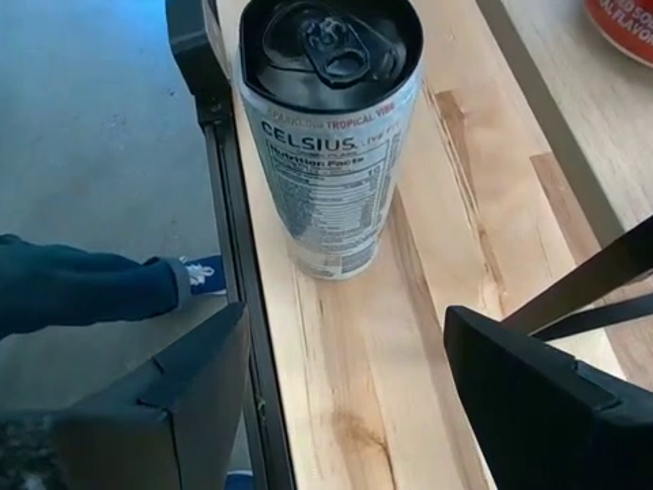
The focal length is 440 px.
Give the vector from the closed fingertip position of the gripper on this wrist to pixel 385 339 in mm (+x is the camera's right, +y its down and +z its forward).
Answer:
(25, 35, 142)

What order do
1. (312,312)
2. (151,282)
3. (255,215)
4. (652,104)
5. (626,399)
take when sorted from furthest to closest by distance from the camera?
(151,282)
(255,215)
(312,312)
(652,104)
(626,399)

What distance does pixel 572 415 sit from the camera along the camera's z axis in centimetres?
6.4

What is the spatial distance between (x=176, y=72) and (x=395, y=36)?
1481 mm

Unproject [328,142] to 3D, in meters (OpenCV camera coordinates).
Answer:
(0.001, -0.030, 0.129)

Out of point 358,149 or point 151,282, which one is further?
point 151,282

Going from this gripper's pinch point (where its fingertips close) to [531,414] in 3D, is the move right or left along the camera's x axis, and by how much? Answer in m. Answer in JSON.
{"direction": "right", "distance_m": 0.026}

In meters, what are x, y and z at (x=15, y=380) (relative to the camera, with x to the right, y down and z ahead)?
(-0.772, 0.336, 1.067)

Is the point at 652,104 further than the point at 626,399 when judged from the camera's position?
Yes

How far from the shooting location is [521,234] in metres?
0.270

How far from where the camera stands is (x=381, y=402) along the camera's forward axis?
0.786 feet

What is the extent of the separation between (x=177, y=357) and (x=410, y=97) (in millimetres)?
97

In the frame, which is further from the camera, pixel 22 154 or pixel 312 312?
pixel 22 154

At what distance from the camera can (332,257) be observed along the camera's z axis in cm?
22.3

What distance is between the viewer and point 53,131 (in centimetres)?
136.7

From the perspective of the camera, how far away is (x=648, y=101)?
126 mm

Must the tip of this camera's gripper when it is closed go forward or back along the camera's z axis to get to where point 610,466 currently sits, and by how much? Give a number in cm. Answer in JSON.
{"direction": "back", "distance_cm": 5.2}

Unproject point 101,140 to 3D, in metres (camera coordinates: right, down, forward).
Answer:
(-0.698, -0.323, 1.344)

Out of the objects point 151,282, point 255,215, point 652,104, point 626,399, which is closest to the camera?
point 626,399

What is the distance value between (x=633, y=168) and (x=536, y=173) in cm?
17.5

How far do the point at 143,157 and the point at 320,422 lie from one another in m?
1.261

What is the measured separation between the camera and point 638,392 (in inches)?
2.58

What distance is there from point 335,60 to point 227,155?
188 millimetres

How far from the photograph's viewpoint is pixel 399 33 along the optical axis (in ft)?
0.422

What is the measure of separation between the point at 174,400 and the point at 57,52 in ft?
5.988

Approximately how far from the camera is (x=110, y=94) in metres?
1.408

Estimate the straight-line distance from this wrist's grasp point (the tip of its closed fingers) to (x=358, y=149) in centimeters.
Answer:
5.3
